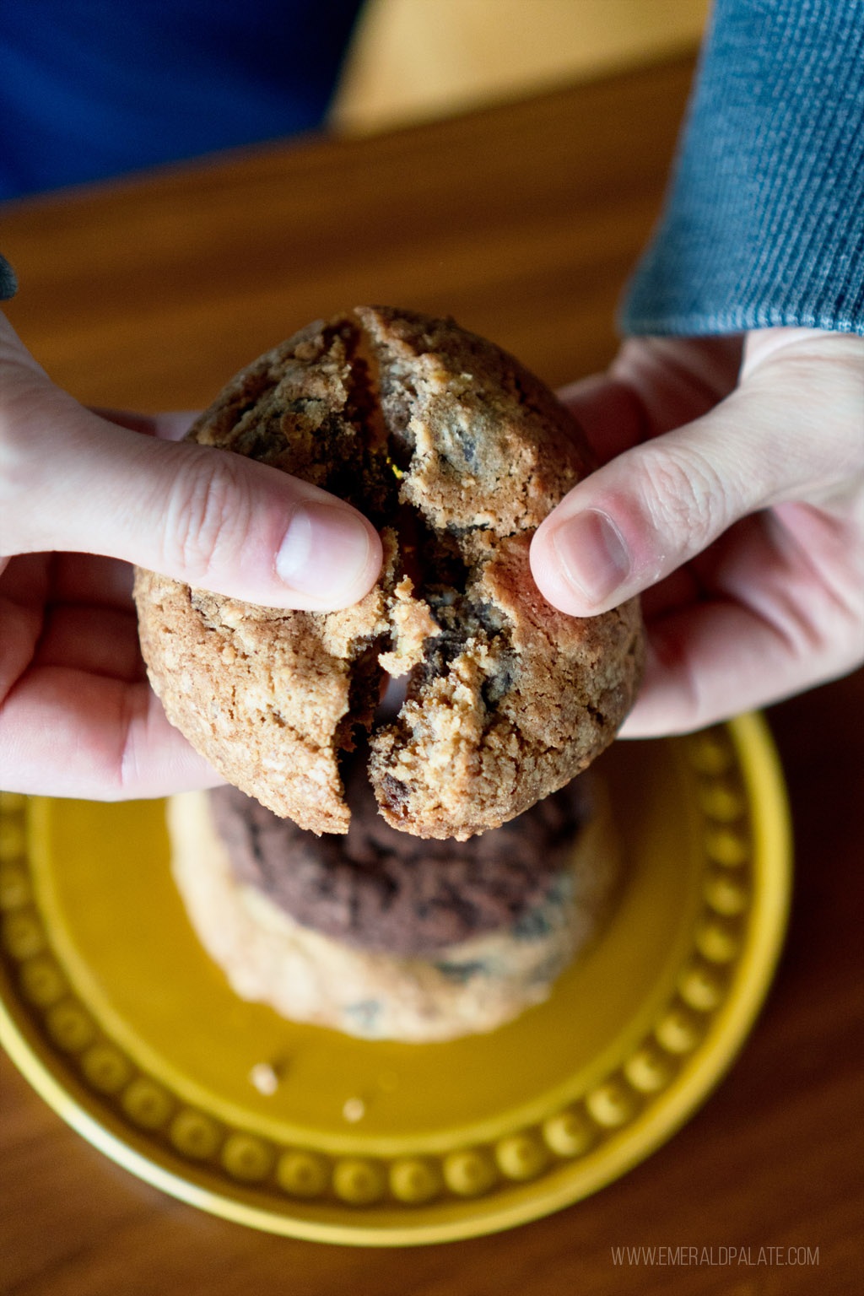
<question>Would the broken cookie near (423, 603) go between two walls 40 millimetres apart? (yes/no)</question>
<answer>no</answer>
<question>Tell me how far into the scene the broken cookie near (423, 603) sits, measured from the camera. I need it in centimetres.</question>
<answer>Close to 21.4 centimetres.</answer>
